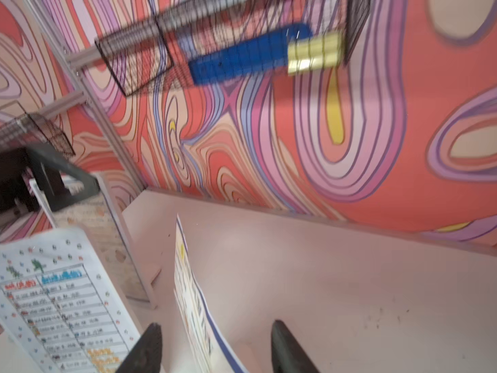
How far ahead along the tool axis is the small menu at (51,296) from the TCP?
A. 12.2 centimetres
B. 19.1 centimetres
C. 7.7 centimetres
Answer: B
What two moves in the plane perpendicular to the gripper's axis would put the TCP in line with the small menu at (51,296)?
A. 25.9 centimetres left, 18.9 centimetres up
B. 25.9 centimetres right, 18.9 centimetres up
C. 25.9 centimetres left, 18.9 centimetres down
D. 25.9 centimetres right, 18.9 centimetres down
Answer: C
